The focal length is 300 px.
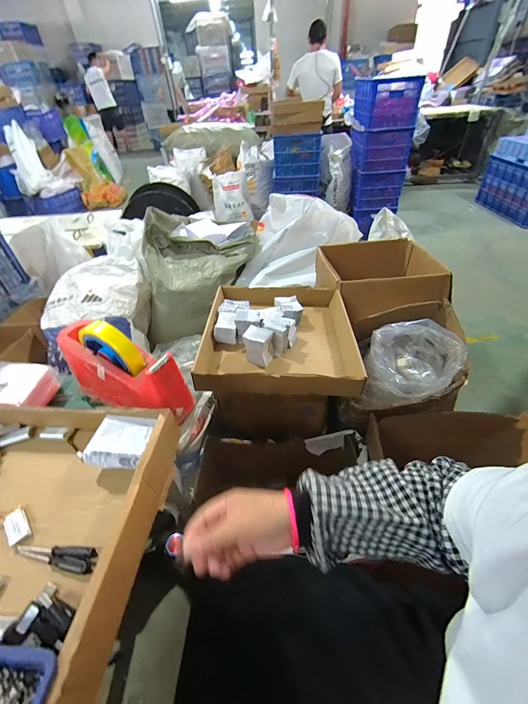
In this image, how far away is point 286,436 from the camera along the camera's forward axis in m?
0.901

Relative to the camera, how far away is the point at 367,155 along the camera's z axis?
2191mm

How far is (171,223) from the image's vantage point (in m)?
1.318

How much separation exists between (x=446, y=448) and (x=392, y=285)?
1.587 feet

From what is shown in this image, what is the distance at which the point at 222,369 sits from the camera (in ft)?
2.353

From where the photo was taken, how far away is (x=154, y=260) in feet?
3.956

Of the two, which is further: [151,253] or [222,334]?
[151,253]

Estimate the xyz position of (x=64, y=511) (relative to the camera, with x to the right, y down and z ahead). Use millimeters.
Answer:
(-233, 186, 352)

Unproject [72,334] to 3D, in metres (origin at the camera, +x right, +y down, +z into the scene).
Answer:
(-0.275, -0.024, 0.432)

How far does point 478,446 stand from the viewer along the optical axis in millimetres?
770

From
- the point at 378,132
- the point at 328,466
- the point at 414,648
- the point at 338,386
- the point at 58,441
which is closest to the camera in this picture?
the point at 414,648

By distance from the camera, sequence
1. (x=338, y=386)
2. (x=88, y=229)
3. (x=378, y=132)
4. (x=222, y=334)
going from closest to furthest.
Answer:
1. (x=338, y=386)
2. (x=222, y=334)
3. (x=88, y=229)
4. (x=378, y=132)

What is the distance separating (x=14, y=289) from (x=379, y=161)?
2.455 m

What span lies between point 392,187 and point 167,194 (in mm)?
1666

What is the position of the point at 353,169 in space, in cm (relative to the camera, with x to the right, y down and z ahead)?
(68.7, -141.0, 232.5)

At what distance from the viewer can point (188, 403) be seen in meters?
0.428

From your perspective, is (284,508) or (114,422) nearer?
(284,508)

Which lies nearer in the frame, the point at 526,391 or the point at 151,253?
the point at 151,253

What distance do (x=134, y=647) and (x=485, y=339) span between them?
1974 millimetres

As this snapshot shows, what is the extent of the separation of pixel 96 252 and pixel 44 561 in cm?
191.0

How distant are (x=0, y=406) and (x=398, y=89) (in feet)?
8.693

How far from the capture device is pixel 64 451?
0.407 metres

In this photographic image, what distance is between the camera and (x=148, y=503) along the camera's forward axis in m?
0.333
